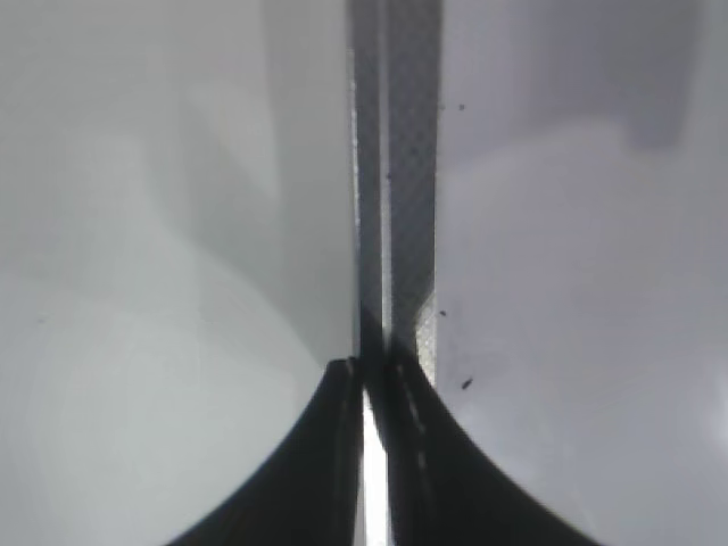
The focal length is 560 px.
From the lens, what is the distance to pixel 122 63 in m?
0.097

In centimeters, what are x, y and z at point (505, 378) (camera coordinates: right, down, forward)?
(2.9, 2.5, 11.5)

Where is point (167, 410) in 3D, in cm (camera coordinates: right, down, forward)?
(-4.2, 3.4, 12.2)

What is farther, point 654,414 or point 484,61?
point 654,414

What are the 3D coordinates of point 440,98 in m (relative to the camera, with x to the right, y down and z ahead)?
(0.013, -0.026, 0.094)

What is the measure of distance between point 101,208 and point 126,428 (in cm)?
5.0

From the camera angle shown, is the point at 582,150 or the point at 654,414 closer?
the point at 582,150

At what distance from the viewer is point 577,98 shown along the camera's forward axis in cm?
9.5

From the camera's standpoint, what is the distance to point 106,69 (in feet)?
0.318

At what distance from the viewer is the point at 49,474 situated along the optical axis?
4.97 inches

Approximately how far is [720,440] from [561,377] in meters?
0.042

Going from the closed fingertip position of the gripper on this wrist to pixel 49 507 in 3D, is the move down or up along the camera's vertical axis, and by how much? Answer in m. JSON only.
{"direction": "down", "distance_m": 0.023}

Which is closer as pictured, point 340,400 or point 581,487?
point 340,400

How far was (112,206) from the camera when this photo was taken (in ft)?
0.346

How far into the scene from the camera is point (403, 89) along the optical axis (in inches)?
3.69

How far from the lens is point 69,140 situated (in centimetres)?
10.1

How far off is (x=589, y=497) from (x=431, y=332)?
0.194 ft

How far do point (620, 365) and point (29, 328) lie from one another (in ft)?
0.394

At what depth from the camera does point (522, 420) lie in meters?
0.120

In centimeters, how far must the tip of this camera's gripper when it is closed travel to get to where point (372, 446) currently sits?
1.0

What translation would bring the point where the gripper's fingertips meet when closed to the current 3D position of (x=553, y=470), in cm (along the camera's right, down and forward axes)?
(4.0, 1.3, 0.6)

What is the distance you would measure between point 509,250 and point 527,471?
0.179ft

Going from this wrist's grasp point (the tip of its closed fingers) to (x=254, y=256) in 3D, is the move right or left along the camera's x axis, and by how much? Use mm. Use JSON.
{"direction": "left", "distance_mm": 24}

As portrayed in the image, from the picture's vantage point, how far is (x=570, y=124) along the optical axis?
3.81 inches

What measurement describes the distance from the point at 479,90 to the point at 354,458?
6.3cm
